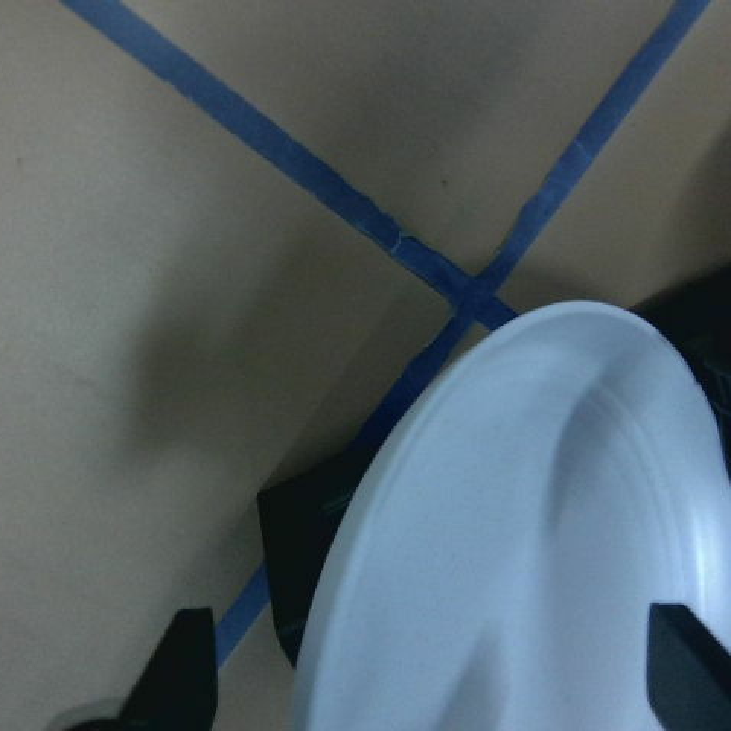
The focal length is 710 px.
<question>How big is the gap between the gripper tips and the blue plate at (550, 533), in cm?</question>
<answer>6.5 centimetres</answer>
